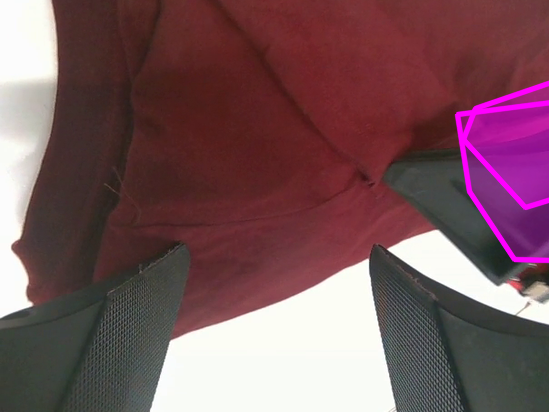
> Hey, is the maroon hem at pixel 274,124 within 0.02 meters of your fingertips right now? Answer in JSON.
{"result": false}
